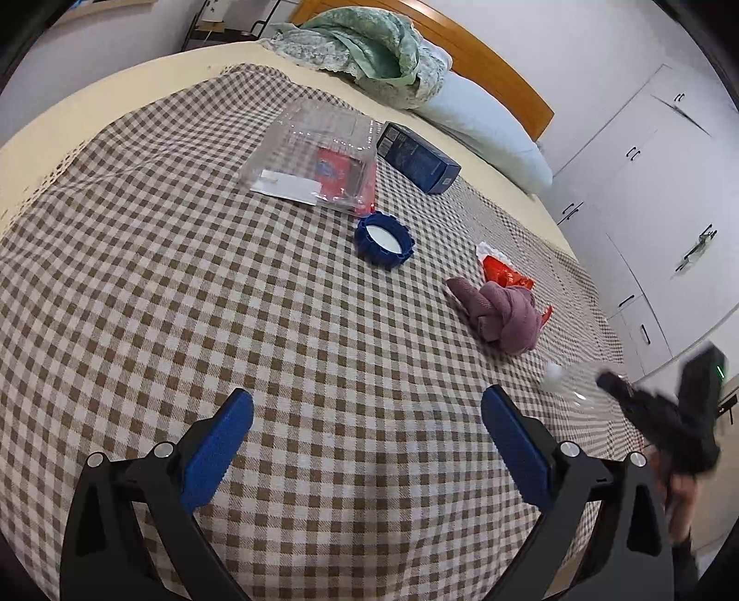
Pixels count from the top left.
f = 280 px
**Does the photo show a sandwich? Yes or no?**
No

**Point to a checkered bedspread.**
[185, 287]

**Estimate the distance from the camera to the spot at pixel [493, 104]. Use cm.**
Around 92.3 centimetres

